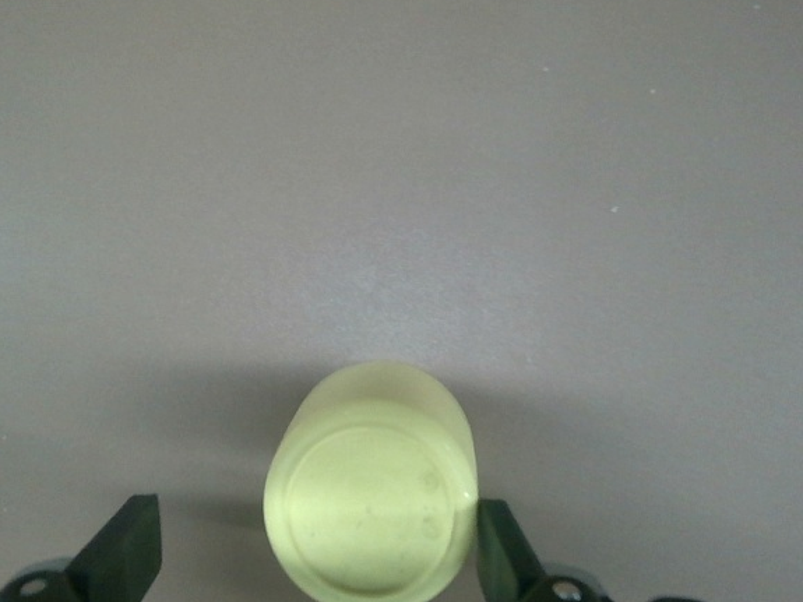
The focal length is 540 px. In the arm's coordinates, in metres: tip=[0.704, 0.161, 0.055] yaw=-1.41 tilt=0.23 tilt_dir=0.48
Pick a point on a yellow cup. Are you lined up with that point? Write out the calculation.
Yellow cup: at (376, 504)
Going straight down, the gripper lands at: (324, 513)
Gap right in the image ≈ 0.017 m
Gap up in the image ≈ 0.008 m
Image right, in the arm's axes = (cos(yaw), sin(yaw)) = (cos(-1.41), sin(-1.41)) = (0.160, -0.987)
Image up, in the arm's axes = (-sin(yaw), cos(yaw)) = (0.987, 0.160)
Move = gap right · image right + gap up · image up = 0.017 · (0.160, -0.987) + 0.008 · (0.987, 0.160) = (0.011, -0.015) m
New position = tip + move = (0.704, 0.161) + (0.011, -0.015) = (0.715, 0.146) m
Distance to move = √(0.011² + (-0.015)²) = 0.019 m
Lined up (within 0.02 m)? 0.019 < 0.02, so yes
